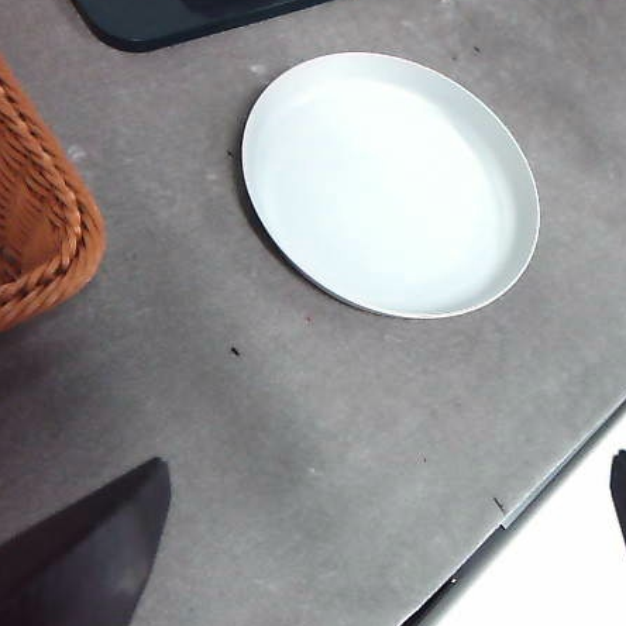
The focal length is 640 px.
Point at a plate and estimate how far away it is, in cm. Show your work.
Location: (389, 182)
Edge pixels: (258, 99), (521, 274)
Span in the image = sqrt((521 - 258)^2 + (274 - 99)^2) = 316 px
True span: about 18.7 cm
Distance = focal length * true span / span in the image = 640 * 18.7 / 316 = 37.9 cm
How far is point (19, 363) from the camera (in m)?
0.291
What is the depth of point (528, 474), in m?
0.354
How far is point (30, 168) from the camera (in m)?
0.267
